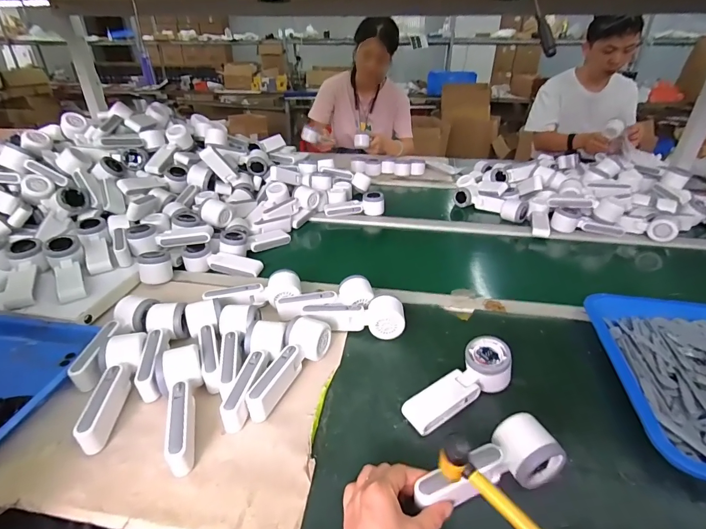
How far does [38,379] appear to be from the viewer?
549mm

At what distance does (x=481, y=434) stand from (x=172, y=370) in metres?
0.40

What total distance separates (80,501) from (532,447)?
18.86 inches

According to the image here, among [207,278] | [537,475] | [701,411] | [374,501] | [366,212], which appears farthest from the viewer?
[366,212]

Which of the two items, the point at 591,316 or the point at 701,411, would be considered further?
the point at 591,316

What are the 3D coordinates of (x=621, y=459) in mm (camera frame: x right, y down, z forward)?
(311, 226, 440)

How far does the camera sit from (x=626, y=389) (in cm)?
49.5

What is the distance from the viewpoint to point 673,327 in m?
0.61

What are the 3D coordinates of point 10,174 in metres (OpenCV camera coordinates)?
(-0.802, -0.210, 0.857)

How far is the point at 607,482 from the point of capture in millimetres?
417

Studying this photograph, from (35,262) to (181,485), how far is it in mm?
548

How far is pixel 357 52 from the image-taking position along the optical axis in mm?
1531

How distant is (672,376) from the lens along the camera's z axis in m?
0.52

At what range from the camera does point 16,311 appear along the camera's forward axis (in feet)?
2.00

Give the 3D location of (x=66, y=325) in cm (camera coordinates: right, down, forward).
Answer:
(-45.9, 9.7, 59.1)

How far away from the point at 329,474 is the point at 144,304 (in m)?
0.40

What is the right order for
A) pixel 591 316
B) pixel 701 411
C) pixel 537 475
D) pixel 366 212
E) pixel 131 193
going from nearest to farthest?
pixel 537 475 < pixel 701 411 < pixel 591 316 < pixel 131 193 < pixel 366 212

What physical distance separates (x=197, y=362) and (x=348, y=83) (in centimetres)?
154.3

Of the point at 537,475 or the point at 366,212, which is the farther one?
the point at 366,212

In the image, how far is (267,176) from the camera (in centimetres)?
107.0

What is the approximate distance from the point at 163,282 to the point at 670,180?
1.43 meters

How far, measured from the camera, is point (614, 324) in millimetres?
615

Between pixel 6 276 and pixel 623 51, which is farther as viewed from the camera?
pixel 623 51
